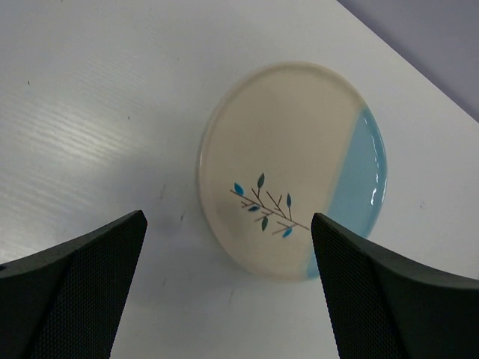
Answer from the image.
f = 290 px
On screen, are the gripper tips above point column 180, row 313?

yes

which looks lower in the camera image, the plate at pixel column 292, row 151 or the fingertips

the fingertips

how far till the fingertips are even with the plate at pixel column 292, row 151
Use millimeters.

about 120 mm

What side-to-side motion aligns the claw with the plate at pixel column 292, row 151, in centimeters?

5.6 cm right

